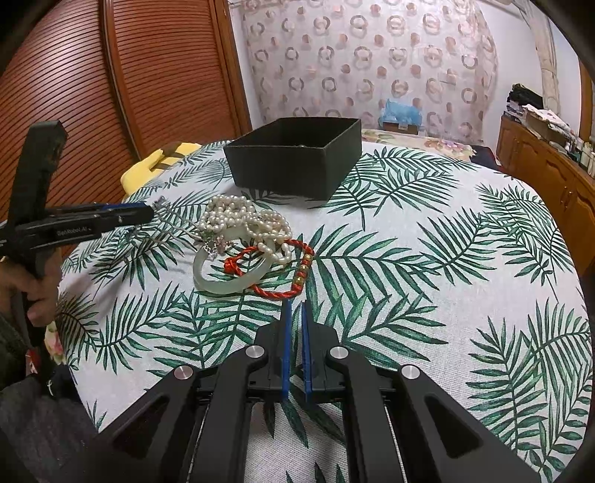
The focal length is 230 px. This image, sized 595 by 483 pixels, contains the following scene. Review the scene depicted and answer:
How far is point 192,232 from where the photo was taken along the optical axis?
0.224 m

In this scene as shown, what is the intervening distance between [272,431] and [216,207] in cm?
21.1

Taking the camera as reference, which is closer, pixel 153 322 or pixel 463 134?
pixel 153 322

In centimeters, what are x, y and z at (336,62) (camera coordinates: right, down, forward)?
(34.7, -162.8, 146.7)

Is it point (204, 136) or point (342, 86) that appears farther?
point (342, 86)

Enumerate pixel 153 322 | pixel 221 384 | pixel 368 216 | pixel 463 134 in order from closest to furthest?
1. pixel 221 384
2. pixel 153 322
3. pixel 368 216
4. pixel 463 134

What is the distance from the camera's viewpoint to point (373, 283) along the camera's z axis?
0.489ft

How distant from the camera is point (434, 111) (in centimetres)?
142.3

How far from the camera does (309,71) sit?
1.599 metres

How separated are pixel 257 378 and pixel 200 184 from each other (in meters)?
0.308

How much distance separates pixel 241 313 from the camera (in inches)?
5.78

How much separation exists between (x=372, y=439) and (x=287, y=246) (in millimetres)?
150

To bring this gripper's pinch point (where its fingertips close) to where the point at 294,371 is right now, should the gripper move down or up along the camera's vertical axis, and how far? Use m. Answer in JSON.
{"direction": "down", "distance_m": 0.030}

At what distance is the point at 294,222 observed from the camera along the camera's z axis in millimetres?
208

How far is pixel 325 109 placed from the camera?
182.7 cm

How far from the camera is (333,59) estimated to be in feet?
4.754

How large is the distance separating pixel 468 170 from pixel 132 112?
1.080 meters

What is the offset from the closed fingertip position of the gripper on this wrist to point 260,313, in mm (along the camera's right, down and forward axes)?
(-24, 4, 17)

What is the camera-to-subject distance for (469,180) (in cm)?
22.6

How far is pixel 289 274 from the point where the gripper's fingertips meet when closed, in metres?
0.041

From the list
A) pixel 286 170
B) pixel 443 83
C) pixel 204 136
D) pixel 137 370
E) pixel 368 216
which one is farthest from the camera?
pixel 443 83

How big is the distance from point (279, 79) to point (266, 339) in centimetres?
235.5

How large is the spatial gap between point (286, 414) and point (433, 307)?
11.0 centimetres

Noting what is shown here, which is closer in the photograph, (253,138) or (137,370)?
(137,370)

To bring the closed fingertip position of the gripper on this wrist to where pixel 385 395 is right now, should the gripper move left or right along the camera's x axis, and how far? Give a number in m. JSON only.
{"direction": "right", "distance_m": 0.030}

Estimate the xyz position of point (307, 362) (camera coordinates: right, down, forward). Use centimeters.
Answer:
(0.4, 4.1, 7.7)

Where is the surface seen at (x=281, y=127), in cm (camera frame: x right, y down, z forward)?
(-2.3, -18.6, 31.0)
